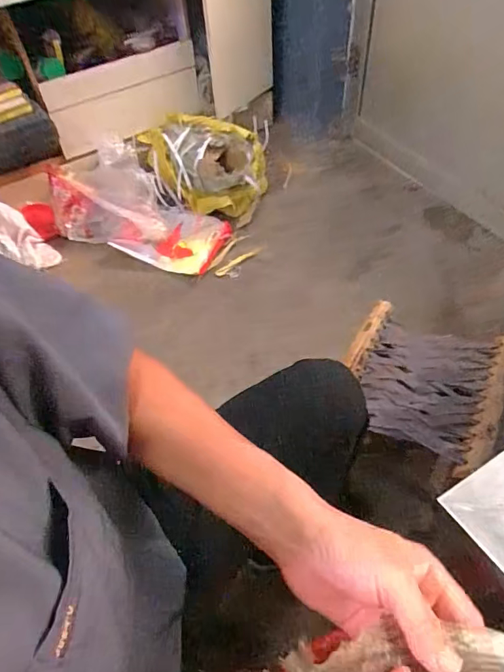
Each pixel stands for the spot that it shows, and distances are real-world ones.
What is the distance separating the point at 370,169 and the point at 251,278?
58.4 centimetres

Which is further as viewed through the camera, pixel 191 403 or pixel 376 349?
pixel 376 349

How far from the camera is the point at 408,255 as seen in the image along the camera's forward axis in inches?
50.68

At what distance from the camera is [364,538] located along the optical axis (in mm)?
284

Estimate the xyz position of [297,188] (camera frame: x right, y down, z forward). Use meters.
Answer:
(0.146, -0.475, 1.541)

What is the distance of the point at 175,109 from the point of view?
150.9 centimetres

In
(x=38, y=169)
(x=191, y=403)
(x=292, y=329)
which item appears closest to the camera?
(x=191, y=403)

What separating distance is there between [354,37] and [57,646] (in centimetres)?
175.1

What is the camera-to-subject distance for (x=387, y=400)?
714mm

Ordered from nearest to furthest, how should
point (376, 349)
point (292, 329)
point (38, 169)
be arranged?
point (376, 349), point (292, 329), point (38, 169)

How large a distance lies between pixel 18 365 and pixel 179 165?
1225mm

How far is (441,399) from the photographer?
0.707 metres

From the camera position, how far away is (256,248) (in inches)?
51.87

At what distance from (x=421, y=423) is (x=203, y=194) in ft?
3.036

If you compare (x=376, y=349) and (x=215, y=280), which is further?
(x=215, y=280)

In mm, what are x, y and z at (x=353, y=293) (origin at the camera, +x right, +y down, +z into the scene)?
(262, -108, 1211)

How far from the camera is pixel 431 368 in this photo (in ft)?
2.456

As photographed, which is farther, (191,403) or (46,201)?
(46,201)

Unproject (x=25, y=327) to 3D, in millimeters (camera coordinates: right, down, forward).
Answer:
(-121, -4, 242)

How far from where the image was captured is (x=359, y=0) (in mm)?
1453

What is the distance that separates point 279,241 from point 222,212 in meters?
0.188

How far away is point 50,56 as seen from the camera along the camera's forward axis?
50.79 inches

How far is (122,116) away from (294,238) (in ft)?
1.956
